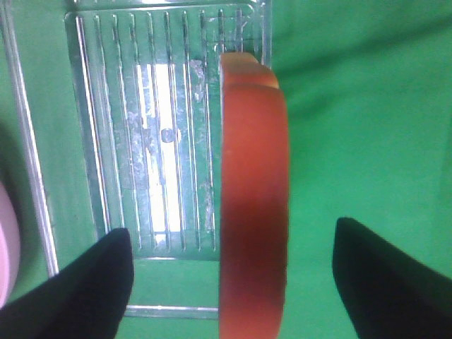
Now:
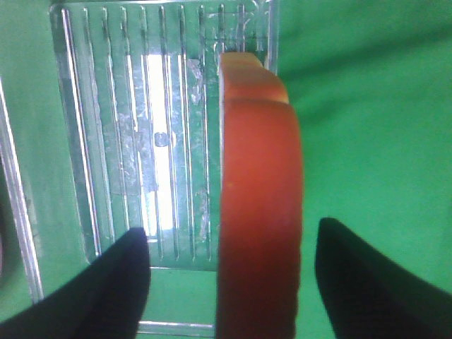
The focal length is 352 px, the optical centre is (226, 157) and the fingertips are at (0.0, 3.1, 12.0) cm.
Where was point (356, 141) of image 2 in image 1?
[349, 134]
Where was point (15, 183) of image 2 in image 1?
[35, 176]
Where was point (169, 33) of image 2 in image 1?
[173, 36]
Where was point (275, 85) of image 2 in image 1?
[268, 75]
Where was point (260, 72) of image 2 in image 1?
[255, 65]
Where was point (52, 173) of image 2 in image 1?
[68, 169]
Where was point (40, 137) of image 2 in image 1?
[57, 135]
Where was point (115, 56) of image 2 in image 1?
[124, 59]
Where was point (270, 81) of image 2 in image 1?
[263, 71]
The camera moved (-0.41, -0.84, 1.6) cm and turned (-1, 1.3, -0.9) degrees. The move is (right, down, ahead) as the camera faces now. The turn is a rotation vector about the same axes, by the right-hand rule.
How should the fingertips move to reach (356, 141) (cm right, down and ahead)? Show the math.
Match in image 1: (349, 134)
Lens distortion: small
With the camera's turn undone = (349, 134) rotated by (1, -1.3, 0.9) degrees = (341, 130)
Parallax in x = 341 - 356 = -15 px
Pixels from centre = 341 - 226 = 115 px
Depth = (focal length × move right - pixels from centre × move ahead) / parallax = (352 × (-0.41) - 115 × 1.6) / (-15) = (-144.32 - 184) / (-15) = -328.32 / (-15) = 21.9 cm
Right of the camera = (x - centre x) × depth / focal length = (356 - 226) × 21.9 / 352 = 8.1 cm
Down from the camera = (y - centre y) × depth / focal length = (141 - 157) × 21.9 / 352 = -1.0 cm
Offset = (right, down, depth) - fingertips = (8.1, -1.0, 21.9) - (0.0, 3.1, 12.0) = (8.1, -4.1, 9.9) cm
Between the fingers? no
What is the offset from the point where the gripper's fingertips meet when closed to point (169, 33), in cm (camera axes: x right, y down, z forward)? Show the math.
Match in image 1: (173, 36)
Lens distortion: small
With the camera's turn undone = (173, 36) rotated by (1, -1.3, 0.9) degrees = (166, 28)
Parallax in y = 28 - 33 = -5 px, too small to triangulate
Estimated depth ≈ 20.1 cm
Right of the camera = (x - centre x) × depth / focal length = (169 - 226) × 20.1 / 352 = -3.3 cm
Down from the camera = (y - centre y) × depth / focal length = (33 - 157) × 20.1 / 352 = -7.1 cm
Offset = (right, down, depth) - fingertips = (-3.3, -7.1, 20.1) - (0.0, 3.1, 12.0) = (-3.3, -10.2, 8.1) cm
Between the fingers? no
